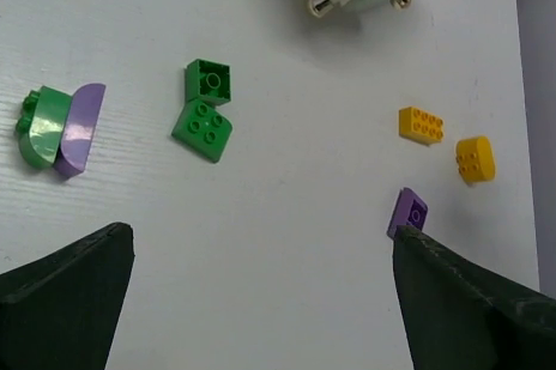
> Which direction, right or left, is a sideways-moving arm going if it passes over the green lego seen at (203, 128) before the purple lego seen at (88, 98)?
left
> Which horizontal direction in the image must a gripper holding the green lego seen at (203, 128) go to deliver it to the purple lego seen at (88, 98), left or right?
left
